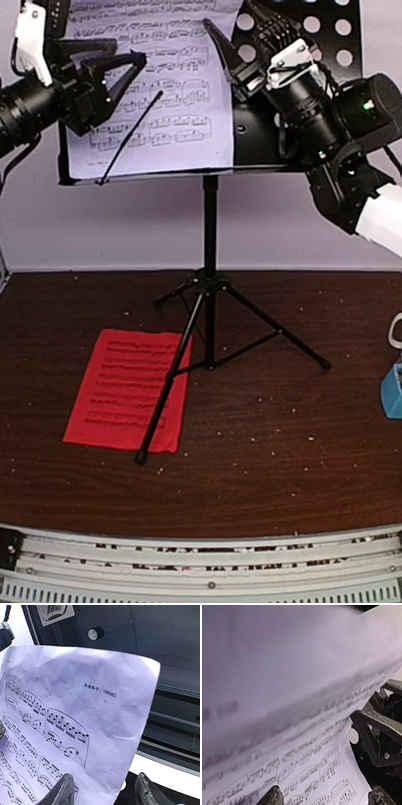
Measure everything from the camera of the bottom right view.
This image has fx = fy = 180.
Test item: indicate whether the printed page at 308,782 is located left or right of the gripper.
Left.
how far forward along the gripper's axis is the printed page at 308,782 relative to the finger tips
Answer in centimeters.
5.5 cm.
